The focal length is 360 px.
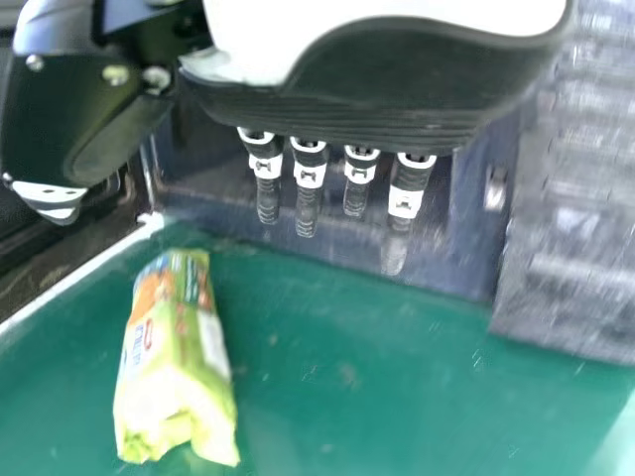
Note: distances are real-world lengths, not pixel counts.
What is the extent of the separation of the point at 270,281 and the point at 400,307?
4.14 inches

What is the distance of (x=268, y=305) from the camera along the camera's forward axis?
258 mm

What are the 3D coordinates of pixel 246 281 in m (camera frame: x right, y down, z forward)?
(-0.069, 0.054, 0.288)

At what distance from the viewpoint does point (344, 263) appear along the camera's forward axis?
0.288 meters

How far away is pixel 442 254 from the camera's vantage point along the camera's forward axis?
0.242 m

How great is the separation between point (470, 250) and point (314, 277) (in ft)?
0.406

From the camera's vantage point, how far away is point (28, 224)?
23.2 centimetres

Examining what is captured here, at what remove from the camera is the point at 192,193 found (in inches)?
13.94

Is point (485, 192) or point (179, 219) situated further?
point (179, 219)

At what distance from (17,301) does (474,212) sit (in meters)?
0.353

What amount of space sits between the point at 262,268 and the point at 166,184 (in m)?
0.165

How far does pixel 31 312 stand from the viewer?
227 mm

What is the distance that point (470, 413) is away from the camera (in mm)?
165

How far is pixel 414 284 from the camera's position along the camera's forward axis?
0.262m

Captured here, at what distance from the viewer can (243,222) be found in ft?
1.073

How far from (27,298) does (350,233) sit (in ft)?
0.905

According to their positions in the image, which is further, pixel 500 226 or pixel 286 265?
pixel 286 265

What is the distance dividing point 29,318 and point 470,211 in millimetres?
347

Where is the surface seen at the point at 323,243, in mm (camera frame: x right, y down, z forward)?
(-6, 23, 291)

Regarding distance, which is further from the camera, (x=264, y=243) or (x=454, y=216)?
(x=264, y=243)

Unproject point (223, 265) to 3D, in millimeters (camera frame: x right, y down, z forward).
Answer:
(-95, 44, 309)
